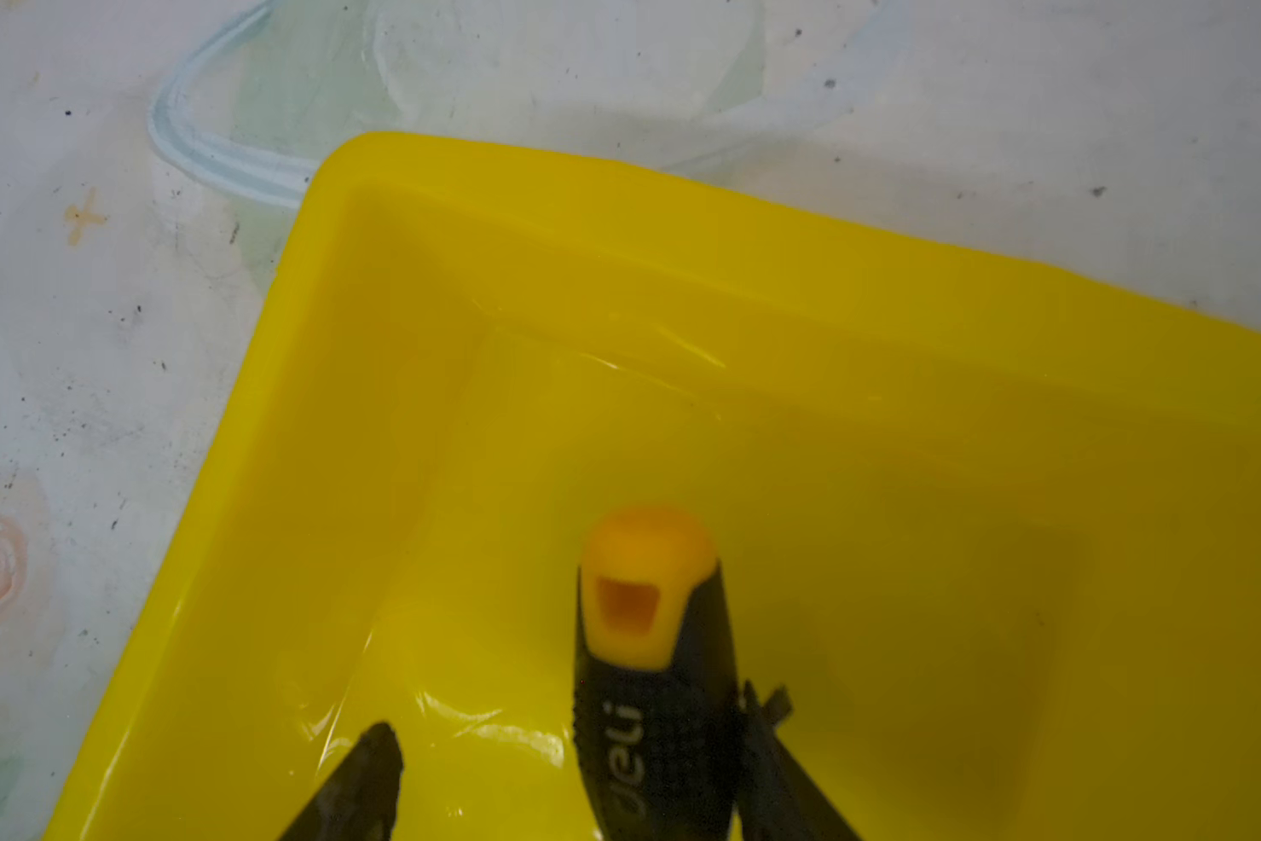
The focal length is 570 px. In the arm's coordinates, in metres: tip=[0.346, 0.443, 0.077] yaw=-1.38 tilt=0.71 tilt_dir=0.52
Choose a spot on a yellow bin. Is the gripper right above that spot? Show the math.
Yellow bin: at (1010, 701)
Spot straight below the gripper: (561, 747)
Error right in the image ≈ 0.088 m
Error up in the image ≈ -0.003 m
Image right, in the arm's axes = (cos(yaw), sin(yaw)) = (cos(-1.38), sin(-1.38)) = (0.190, -0.982)
Image up, in the arm's axes = (-sin(yaw), cos(yaw)) = (0.982, 0.190)
Move = error right · image right + error up · image up = 0.088 · (0.190, -0.982) + (-0.003) · (0.982, 0.190) = (0.014, -0.087) m
Goal = tip + move = (0.346, 0.443) + (0.014, -0.087) = (0.360, 0.356) m
Distance to move = √(0.014² + (-0.087)²) = 0.088 m
Lined up (within 0.02 m)? 0.088 ≥ 0.02, so no
